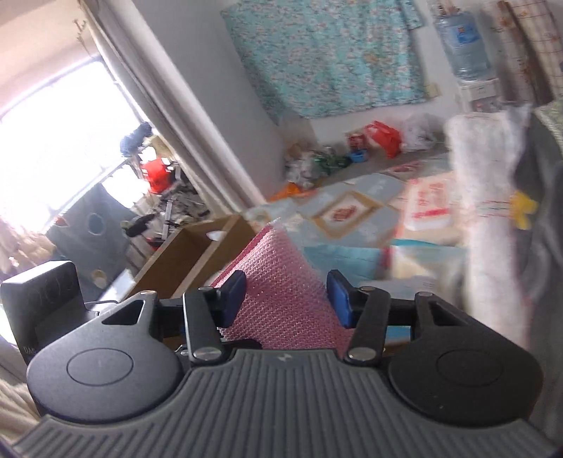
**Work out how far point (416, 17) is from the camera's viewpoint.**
1143 mm

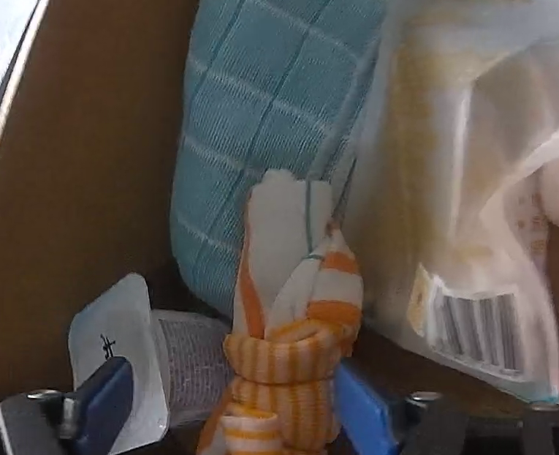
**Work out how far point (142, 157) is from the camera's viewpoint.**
190 mm

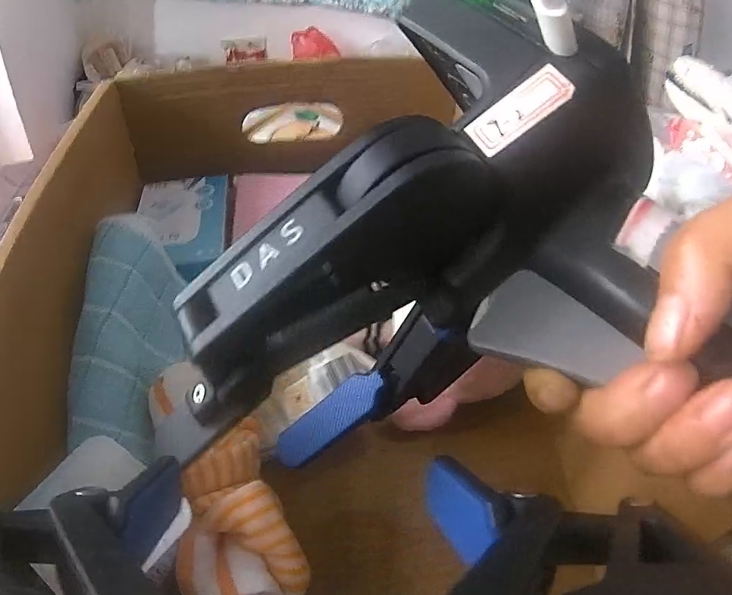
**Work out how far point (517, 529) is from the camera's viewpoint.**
85 mm

